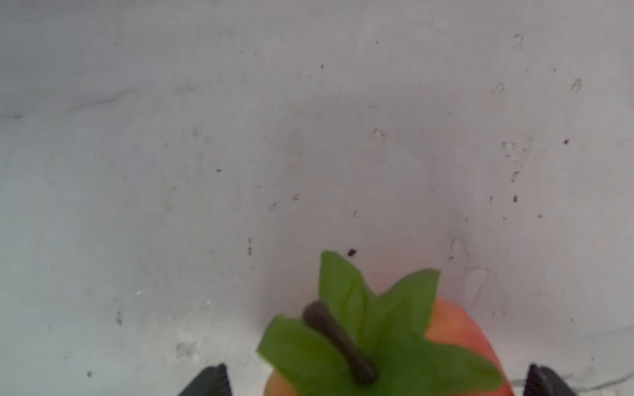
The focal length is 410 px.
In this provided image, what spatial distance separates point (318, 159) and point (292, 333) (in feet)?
0.15

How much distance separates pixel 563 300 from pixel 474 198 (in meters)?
0.04

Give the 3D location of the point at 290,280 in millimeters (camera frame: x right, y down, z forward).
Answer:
(-6, 21, 119)

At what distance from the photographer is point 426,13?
0.10m

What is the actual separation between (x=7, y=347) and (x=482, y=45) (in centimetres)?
14.7

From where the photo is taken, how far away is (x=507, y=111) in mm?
106

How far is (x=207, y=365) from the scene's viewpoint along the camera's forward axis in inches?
4.93

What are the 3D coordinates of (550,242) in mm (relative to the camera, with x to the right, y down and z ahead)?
(67, 12, 112)

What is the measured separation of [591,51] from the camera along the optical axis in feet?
0.33

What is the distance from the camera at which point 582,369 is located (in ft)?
0.39

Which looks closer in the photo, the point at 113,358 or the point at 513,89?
the point at 513,89

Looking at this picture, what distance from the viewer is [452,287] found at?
116mm

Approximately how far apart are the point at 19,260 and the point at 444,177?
0.11 metres

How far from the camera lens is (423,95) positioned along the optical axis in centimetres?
10.7

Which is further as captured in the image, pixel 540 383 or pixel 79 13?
pixel 79 13

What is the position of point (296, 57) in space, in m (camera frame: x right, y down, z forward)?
(-0.005, -0.035, 0.109)

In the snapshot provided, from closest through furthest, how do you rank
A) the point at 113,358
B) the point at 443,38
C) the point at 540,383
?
1. the point at 540,383
2. the point at 443,38
3. the point at 113,358

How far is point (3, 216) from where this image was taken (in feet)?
0.40

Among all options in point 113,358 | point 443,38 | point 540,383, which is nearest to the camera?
point 540,383

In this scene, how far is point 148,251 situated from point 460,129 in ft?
0.29

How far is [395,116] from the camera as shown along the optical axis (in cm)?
10.9

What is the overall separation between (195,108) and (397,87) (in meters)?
0.05

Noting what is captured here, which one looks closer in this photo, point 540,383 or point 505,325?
point 540,383
